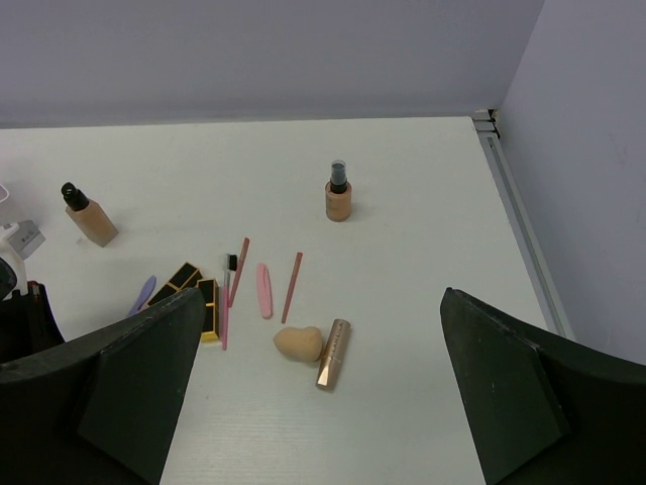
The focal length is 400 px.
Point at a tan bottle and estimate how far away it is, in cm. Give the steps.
Pixel: (86, 212)
Edge pixels: (63, 185), (109, 241)
Span in pixels = √((109 − 63)² + (241 − 185)²) = 72 px
True span ≈ 9.8 cm
Depth = focal length × true span / span in pixels = 400 × 9.8 / 72 = 54.4 cm
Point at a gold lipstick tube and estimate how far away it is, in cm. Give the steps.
Pixel: (339, 333)
Edge pixels: (323, 388), (343, 321)
Span in pixels = √((343 − 323)² + (388 − 321)²) = 70 px
True span ≈ 7.8 cm
Depth = focal length × true span / span in pixels = 400 × 7.8 / 70 = 44.6 cm
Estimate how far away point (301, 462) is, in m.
0.397
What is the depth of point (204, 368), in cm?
45.4
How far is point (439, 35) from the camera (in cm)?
61.8
